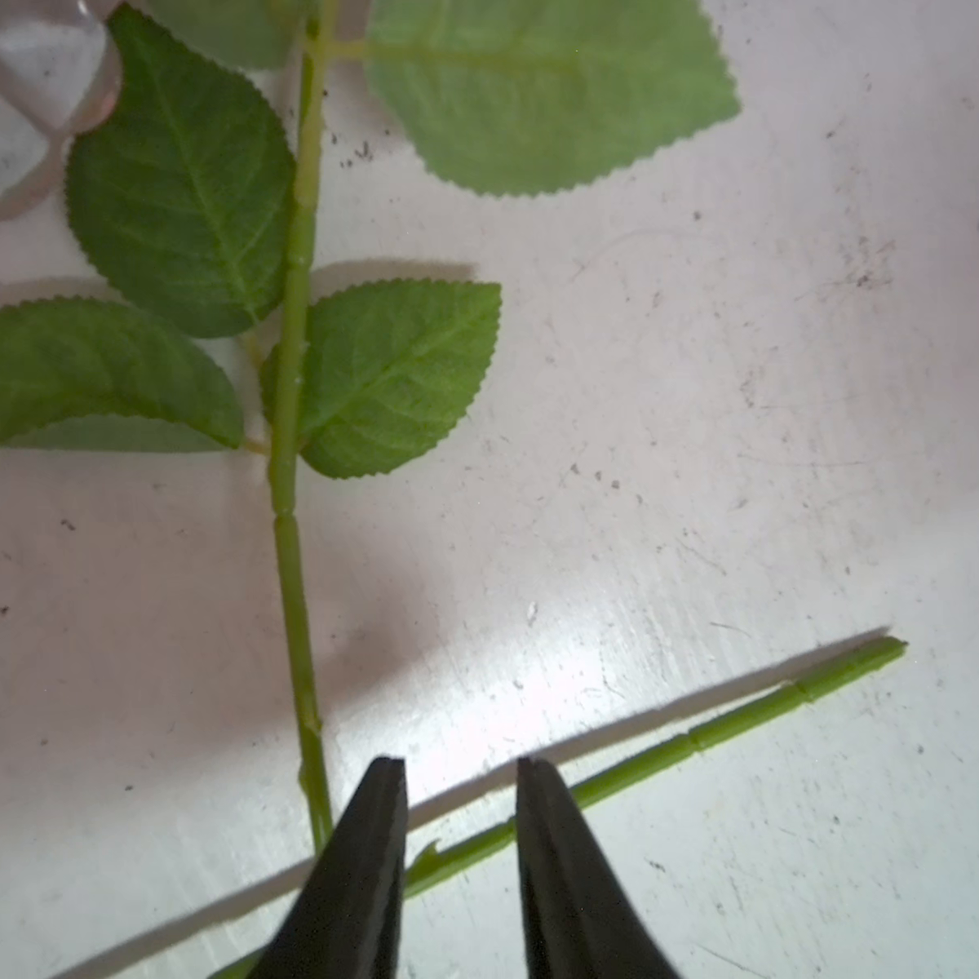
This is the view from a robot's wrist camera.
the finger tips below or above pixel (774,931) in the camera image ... above
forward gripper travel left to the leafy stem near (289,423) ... 4.0 cm
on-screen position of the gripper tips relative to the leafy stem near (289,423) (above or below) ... below
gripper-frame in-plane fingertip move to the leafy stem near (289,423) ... left by 3.3 cm / up by 4.9 cm
